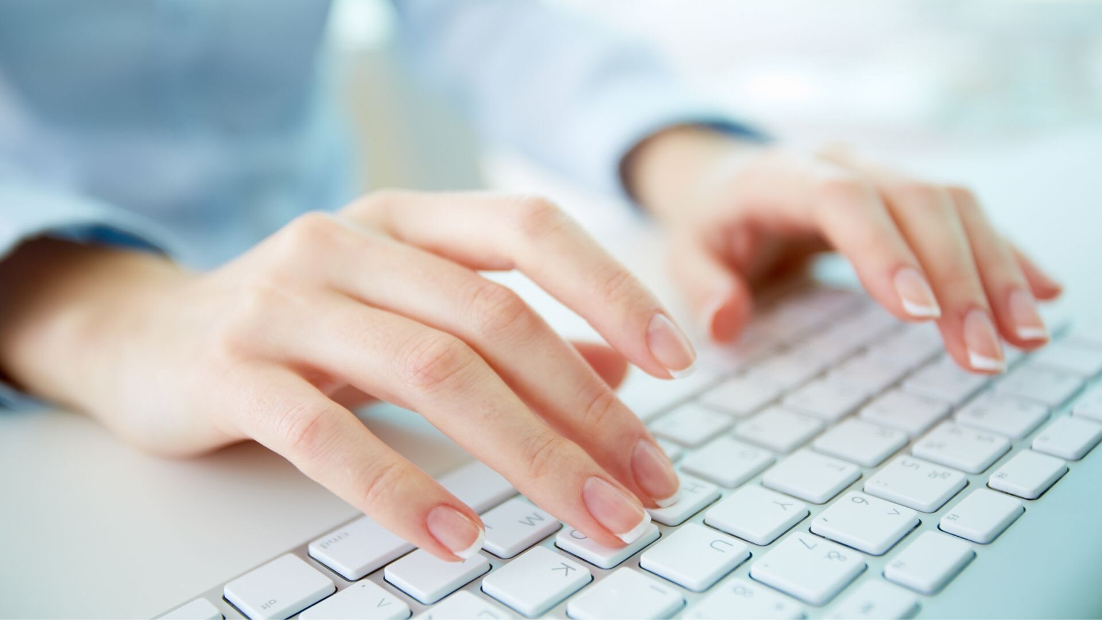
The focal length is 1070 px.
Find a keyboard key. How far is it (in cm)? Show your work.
Location: (808, 567)
Edge pixels: (751, 566), (864, 568)
Size in the image = sqrt((864 - 751)^2 + (568 - 566)^2) = 113 px
Actual size ≈ 1.7 cm
Distance = focal length * actual size / size in the image = 1070 * 1.7 / 113 = 16.1 cm
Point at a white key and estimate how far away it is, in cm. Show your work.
Location: (626, 598)
Edge pixels: (566, 604), (680, 593)
Size in the image = sqrt((680 - 566)^2 + (604 - 593)^2) = 115 px
Actual size ≈ 1.7 cm
Distance = focal length * actual size / size in the image = 1070 * 1.7 / 115 = 15.8 cm
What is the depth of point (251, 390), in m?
0.191
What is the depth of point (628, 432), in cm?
19.1
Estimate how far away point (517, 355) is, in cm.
19.5
